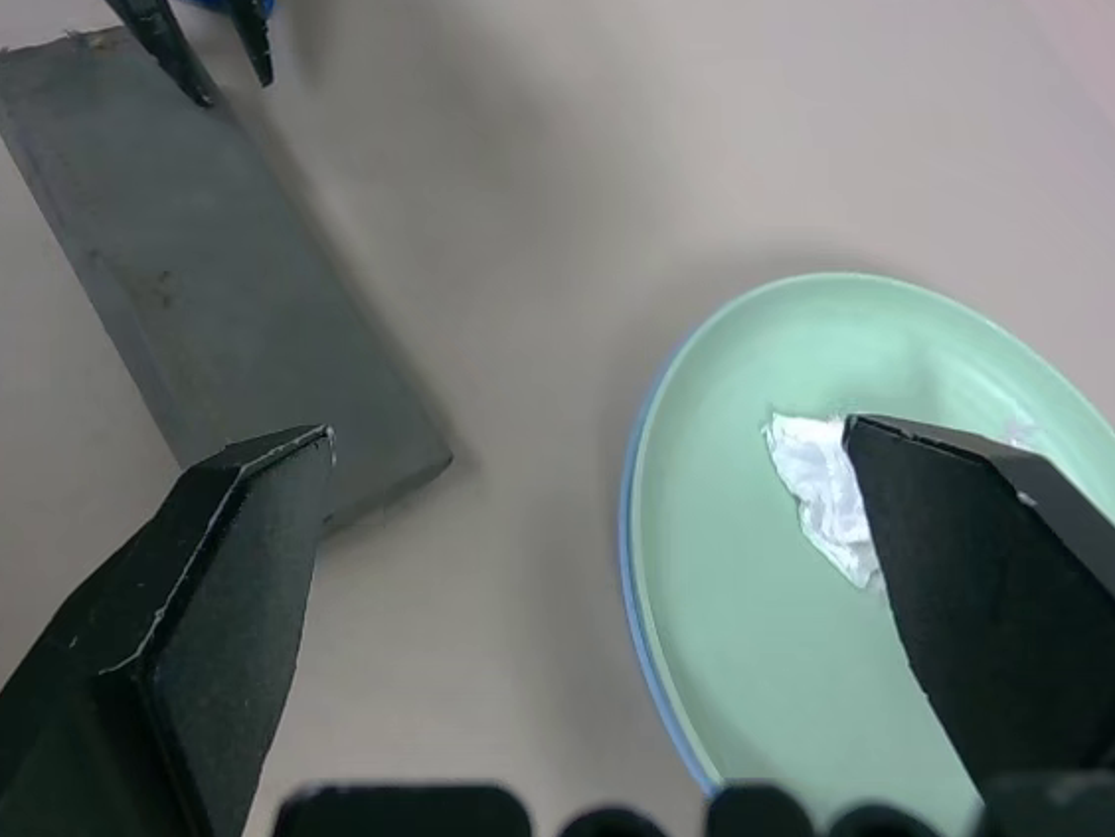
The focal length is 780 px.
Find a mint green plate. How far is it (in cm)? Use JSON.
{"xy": [775, 667], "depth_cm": 20.7}
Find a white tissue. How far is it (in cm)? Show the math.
Pixel: (807, 446)
Opposite edges: (801, 418), (840, 573)
Size in the image = √((840 − 801)² + (573 − 418)²) = 160 px
Real size ≈ 4.7 cm
Depth = focal length × real size ÷ size in the image = 780 × 4.7 ÷ 160 = 22.9 cm
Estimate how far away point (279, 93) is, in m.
0.243
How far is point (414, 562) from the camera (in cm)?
19.9
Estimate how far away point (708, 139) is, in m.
0.285
